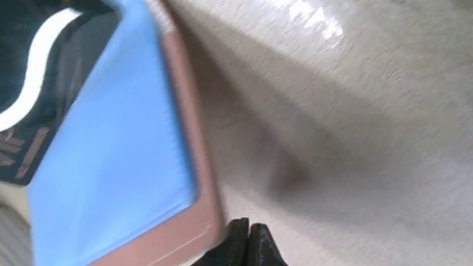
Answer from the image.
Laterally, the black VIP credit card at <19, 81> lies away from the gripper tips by 0.073 meters to the left.
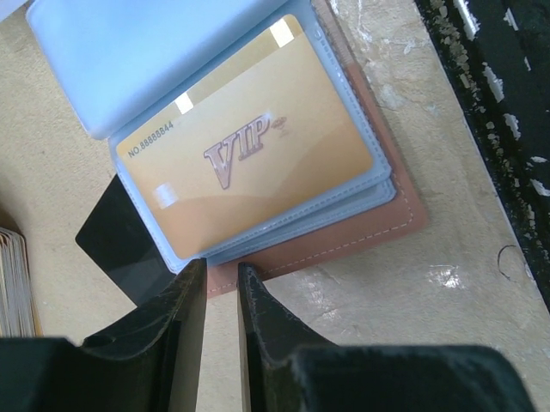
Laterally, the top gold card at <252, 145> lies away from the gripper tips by 0.012 meters to the right.
